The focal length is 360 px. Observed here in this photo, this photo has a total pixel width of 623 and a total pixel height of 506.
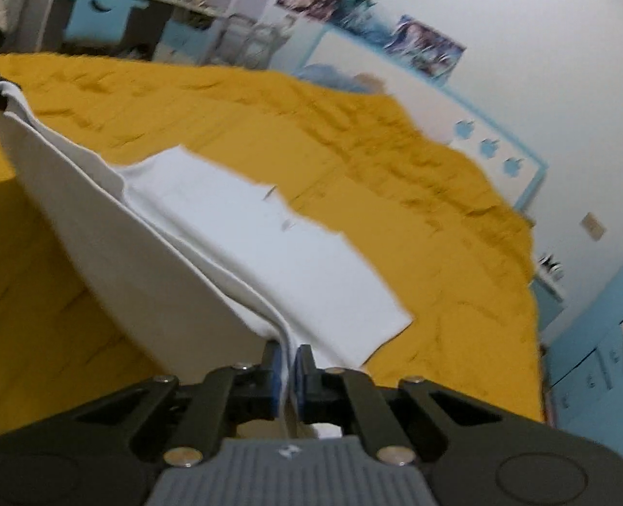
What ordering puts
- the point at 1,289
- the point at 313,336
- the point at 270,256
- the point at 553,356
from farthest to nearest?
the point at 553,356 → the point at 270,256 → the point at 313,336 → the point at 1,289

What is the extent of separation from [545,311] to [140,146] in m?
1.929

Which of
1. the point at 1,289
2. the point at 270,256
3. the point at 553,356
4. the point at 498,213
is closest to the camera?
the point at 1,289

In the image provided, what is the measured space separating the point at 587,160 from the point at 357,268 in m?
1.885

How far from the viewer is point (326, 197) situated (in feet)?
2.770

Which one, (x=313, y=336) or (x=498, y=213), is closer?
(x=313, y=336)

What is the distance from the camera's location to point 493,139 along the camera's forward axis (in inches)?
70.24

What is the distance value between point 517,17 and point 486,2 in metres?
0.200

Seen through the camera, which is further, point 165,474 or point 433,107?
point 433,107

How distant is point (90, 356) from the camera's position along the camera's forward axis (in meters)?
0.283

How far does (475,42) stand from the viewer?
1668mm

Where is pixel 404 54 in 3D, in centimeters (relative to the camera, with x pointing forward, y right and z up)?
(187.2, 57.0, 118.8)

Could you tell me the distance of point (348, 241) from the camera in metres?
0.723

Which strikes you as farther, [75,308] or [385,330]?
[385,330]

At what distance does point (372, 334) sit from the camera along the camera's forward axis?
509 millimetres

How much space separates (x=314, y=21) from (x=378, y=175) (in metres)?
1.496

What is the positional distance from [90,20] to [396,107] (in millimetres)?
1791

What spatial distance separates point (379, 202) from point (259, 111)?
1.782 ft

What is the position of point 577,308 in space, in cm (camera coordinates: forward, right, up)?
(185.0, 173.6, -33.6)

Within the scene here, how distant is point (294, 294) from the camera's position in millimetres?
477

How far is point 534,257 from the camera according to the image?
1754 millimetres

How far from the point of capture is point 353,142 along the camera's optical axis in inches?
56.53

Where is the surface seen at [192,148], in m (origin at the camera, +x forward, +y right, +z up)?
(0.724, -0.253, 0.228)
